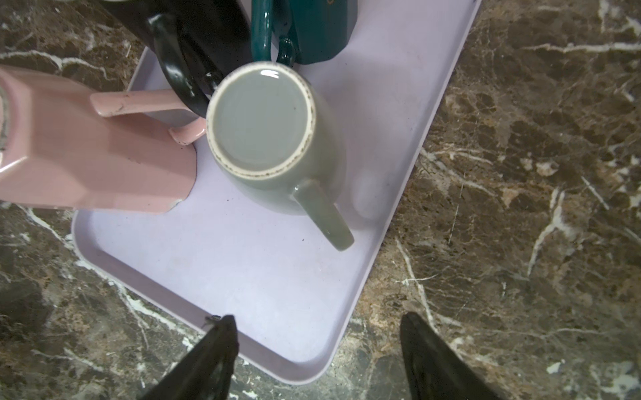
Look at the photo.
Distance of the point at (78, 321) from the lens? Answer in a sentence. Answer: It's roughly 22.2cm from the lens.
How far off is the point at (527, 96) from whoever took this picture? Tell me briefly. Answer: About 18.9cm.
Depth estimate for the lilac tray at (277, 277), please. Tell me briefly. Answer: Estimated at 20.0cm.
I need to know which of the grey mug at (270, 138) and the pink mug at (87, 156) is farther from the camera. Answer in a sentence. Answer: The pink mug lies farther out.
